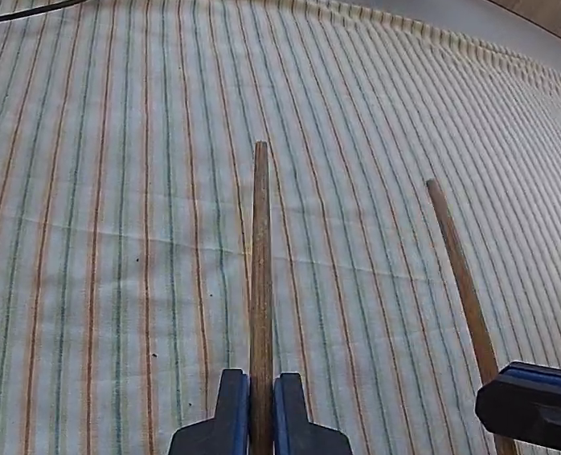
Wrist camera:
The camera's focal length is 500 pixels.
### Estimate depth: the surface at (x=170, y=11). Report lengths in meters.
Roughly 0.265 meters.

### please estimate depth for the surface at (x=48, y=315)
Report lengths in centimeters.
Roughly 14.6 centimeters.

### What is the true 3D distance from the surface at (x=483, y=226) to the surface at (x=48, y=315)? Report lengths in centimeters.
Roughly 21.3 centimeters.

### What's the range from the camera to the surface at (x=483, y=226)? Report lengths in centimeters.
Roughly 25.0 centimeters.

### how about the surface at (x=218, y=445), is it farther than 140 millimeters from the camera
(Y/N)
N.

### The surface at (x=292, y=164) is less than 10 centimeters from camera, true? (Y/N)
N.

